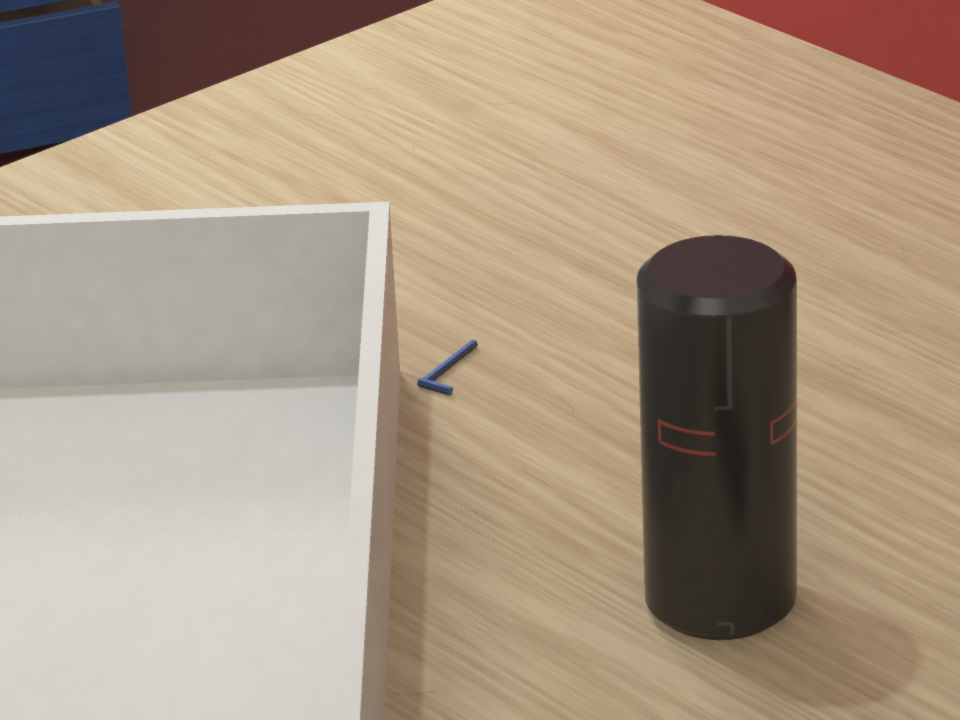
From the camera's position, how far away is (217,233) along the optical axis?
1339mm

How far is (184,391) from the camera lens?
4.477ft

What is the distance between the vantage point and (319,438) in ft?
4.36

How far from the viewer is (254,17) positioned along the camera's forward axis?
10.916 ft

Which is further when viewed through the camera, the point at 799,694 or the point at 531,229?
the point at 531,229

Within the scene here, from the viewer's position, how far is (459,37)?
1655 millimetres

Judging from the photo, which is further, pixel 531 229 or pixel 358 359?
pixel 531 229

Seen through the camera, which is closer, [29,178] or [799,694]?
[799,694]

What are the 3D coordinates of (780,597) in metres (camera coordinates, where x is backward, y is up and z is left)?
(-1.200, -0.082, -0.103)

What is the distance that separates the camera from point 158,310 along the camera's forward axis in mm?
1356

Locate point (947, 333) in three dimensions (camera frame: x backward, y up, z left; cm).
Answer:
(-138.4, 1.1, -18.6)

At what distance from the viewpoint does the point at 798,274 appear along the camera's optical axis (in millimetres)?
1433

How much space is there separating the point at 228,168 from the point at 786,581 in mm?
436

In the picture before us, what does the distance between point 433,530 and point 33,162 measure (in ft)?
1.21

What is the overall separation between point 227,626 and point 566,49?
49.9 cm

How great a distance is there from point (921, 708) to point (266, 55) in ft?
7.06

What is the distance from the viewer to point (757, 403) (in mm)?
1155
